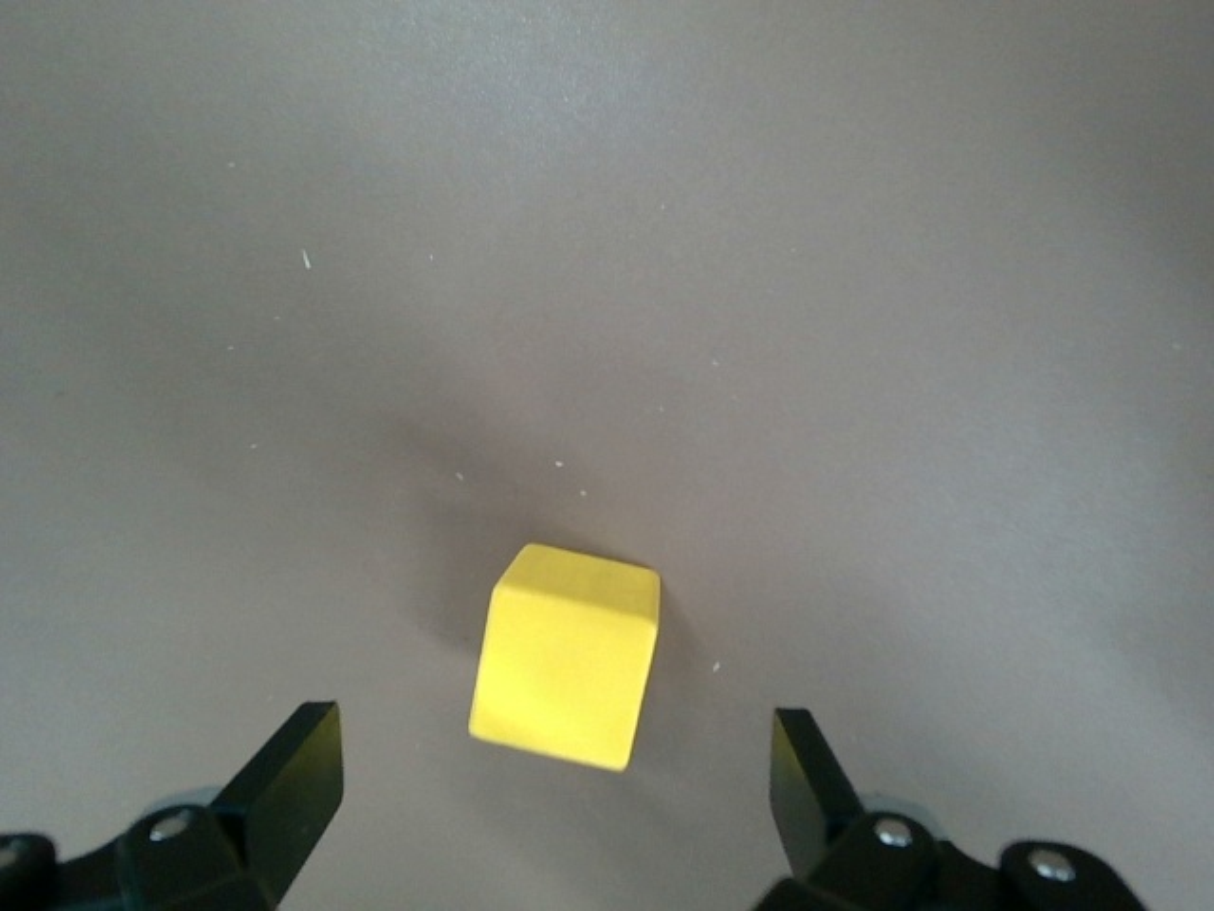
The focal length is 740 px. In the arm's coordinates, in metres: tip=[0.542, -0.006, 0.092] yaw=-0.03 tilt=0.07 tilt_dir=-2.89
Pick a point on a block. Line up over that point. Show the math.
Block: pixel (566, 655)
Going straight down, the gripper lands at: (582, 651)
Gap right in the picture ≈ -0.005 m
Gap up in the picture ≈ -0.001 m
Picture right, in the arm's axes = (cos(yaw), sin(yaw)) = (cos(-0.03), sin(-0.03)) = (1.000, -0.030)
Picture up, in the arm's axes = (-sin(yaw), cos(yaw)) = (0.030, 1.000)
Move = gap right × picture right + gap up × picture up = -0.005 × (1.000, -0.030) + (-0.001) × (0.030, 1.000) = (-0.005, -0.001) m
Goal = tip + move = (0.542, -0.006) + (-0.005, -0.001) = (0.537, -0.007) m
Distance to move = √((-0.005)² + (-0.001)²) = 0.005 m
Lined up before moving (within 0.02 m)? 0.005 < 0.02, so yes
